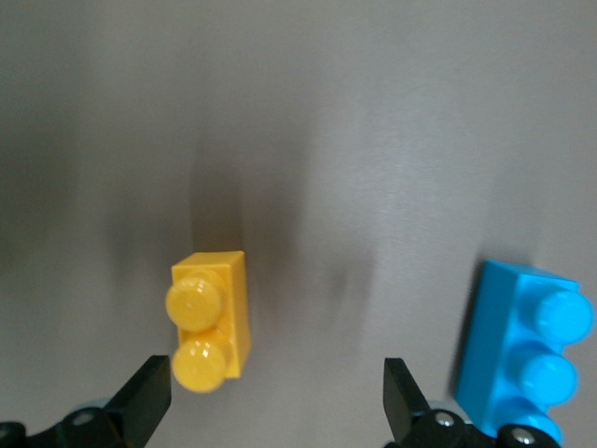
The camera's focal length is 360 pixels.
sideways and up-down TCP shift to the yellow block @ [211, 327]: 33mm to the left, then 13mm up
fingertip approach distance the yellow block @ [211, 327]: 11mm
